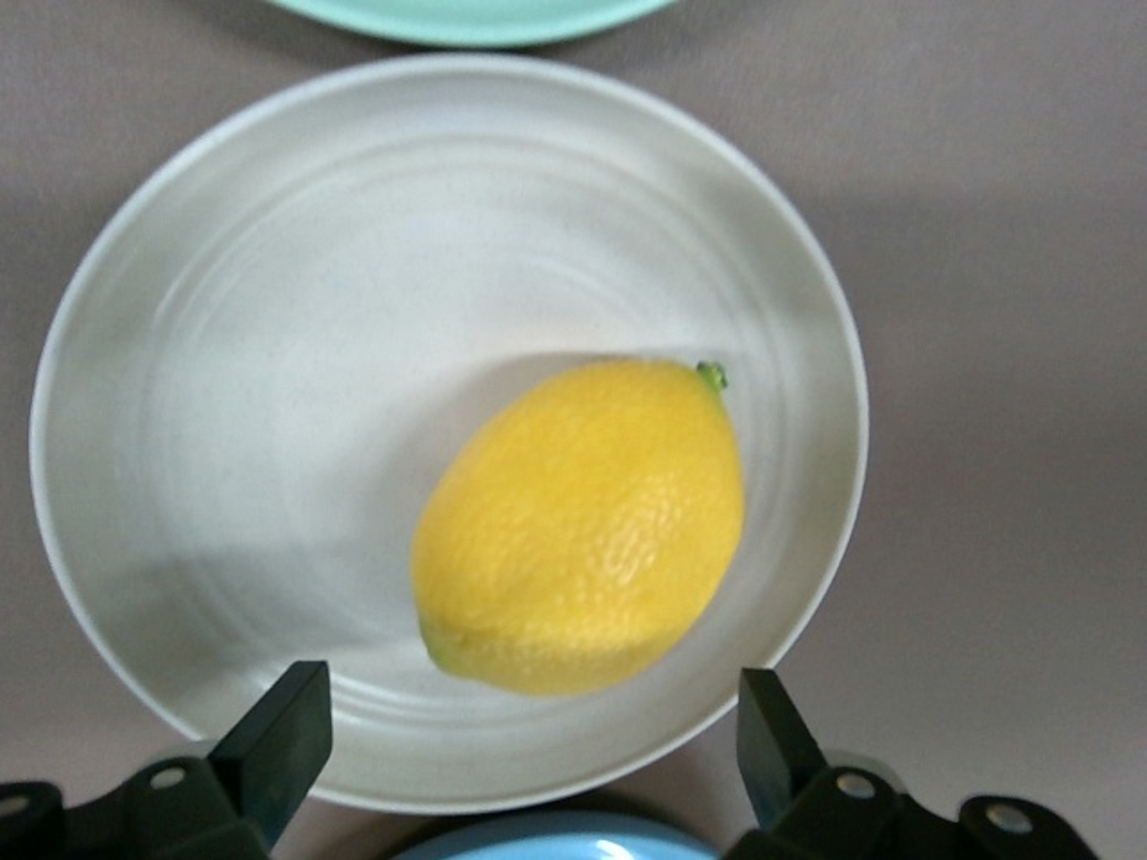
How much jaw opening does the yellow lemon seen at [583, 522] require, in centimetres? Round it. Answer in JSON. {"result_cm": 8}
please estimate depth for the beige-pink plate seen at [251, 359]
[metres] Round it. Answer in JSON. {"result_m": 0.16}
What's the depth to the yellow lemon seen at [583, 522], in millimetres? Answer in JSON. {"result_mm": 143}
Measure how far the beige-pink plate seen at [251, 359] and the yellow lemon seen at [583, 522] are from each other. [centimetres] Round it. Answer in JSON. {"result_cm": 9}
